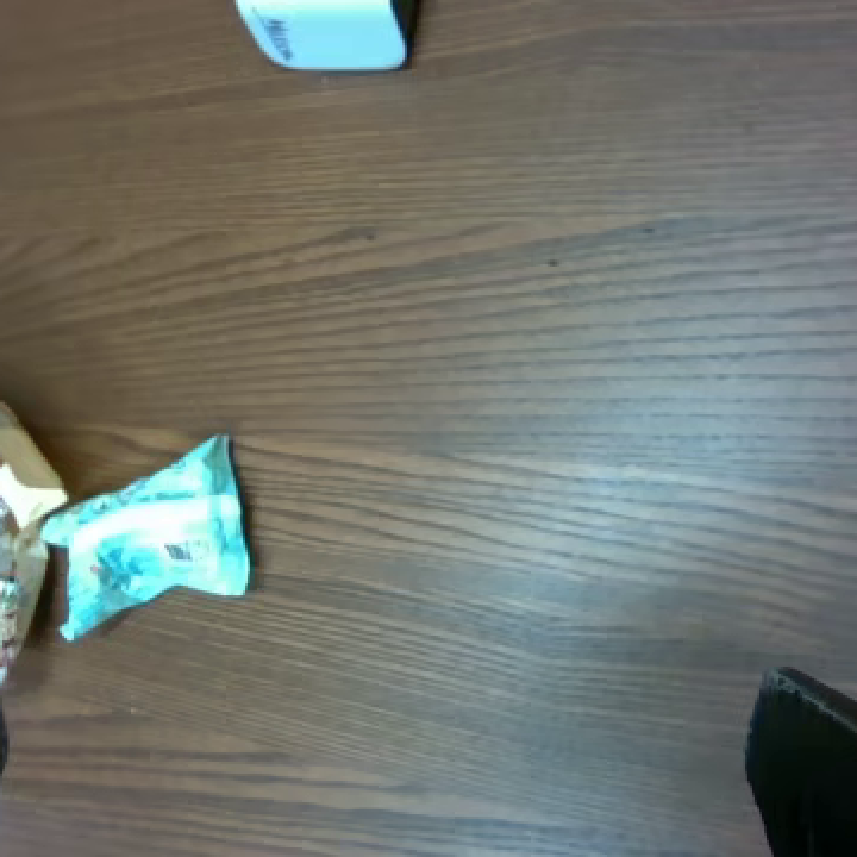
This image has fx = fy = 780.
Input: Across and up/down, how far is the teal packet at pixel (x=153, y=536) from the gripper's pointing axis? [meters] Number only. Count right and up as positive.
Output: (-0.117, -0.152)
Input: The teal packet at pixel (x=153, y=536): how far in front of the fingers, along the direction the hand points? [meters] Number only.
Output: 0.274
